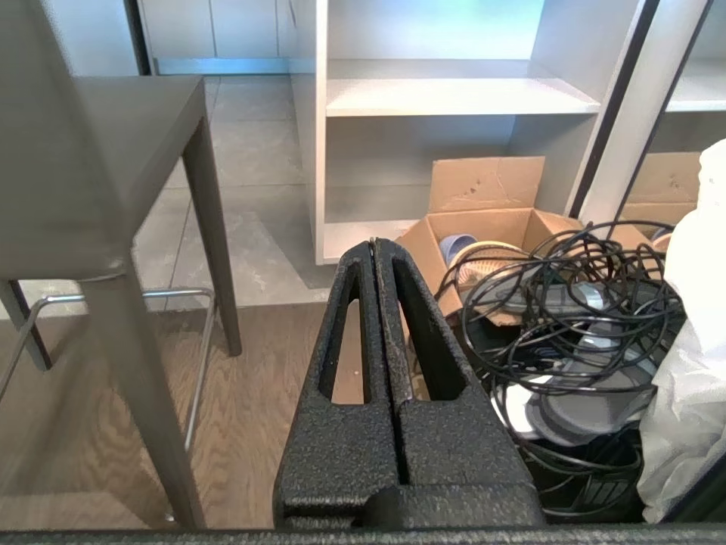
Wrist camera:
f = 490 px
Please identify which of pixel (23,387) and pixel (67,513) is nearest the camera. Tell me briefly.
That's pixel (67,513).
Please identify which of pixel (52,253) and pixel (221,281) is nearest the camera. Tell me briefly.
That's pixel (52,253).
Please identify which of pixel (60,501) and pixel (96,41) is nearest the camera. Tell me briefly.
That's pixel (60,501).
distance from camera to pixel (544,92)? A rough figure will do. Tell me briefly.
Pixel (544,92) sits about 102 centimeters away.
